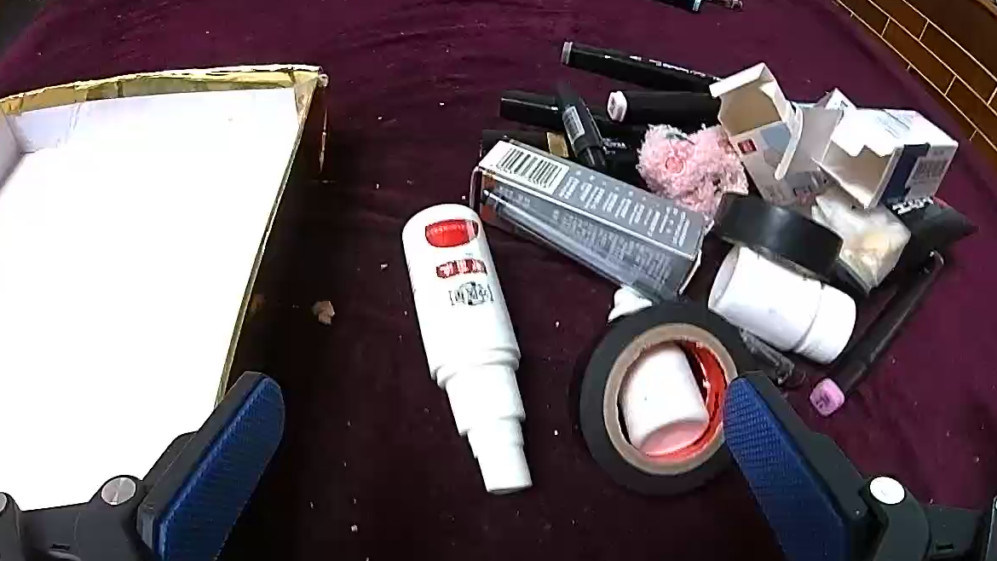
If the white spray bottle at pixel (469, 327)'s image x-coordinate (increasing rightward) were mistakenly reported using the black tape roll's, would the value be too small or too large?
too large
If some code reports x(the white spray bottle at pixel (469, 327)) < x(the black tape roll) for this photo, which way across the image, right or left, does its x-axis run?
right
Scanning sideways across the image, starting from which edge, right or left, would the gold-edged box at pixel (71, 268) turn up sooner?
left
